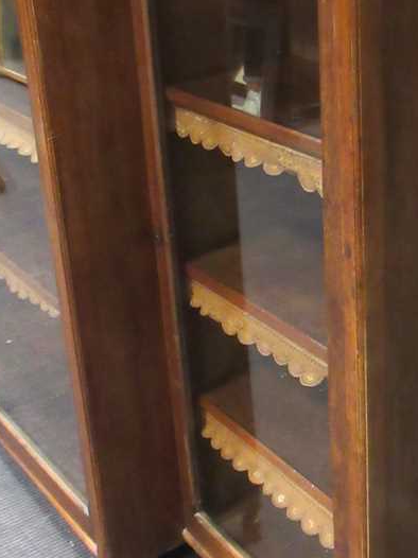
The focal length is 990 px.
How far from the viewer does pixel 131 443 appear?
1.50m

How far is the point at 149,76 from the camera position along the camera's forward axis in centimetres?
127

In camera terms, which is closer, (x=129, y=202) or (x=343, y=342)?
(x=343, y=342)

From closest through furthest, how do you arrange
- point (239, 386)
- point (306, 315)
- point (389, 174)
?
point (389, 174), point (306, 315), point (239, 386)

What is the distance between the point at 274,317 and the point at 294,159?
0.83 feet

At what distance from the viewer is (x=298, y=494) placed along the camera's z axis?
4.24 feet

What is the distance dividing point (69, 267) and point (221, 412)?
1.03 ft

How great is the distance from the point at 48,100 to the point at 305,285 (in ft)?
1.30

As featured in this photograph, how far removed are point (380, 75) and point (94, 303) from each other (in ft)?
2.03

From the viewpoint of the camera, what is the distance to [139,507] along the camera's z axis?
1553mm

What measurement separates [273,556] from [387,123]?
29.3 inches

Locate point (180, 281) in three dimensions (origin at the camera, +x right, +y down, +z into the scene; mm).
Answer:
(-38, 3, 1397)

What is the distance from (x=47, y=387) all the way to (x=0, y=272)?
228mm

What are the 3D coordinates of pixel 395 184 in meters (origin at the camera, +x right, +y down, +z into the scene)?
(0.18, -0.09, 0.96)

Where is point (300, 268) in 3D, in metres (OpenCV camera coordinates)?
(0.12, -0.01, 1.29)

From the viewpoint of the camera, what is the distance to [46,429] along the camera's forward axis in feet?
5.62

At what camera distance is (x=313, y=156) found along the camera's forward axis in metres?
1.04

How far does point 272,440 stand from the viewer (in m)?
1.37

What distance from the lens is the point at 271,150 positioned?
112cm

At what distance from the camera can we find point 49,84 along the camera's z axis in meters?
1.24

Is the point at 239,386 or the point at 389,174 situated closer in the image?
the point at 389,174

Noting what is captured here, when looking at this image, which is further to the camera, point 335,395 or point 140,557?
point 140,557

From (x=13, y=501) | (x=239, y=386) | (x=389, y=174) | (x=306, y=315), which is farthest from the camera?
(x=13, y=501)
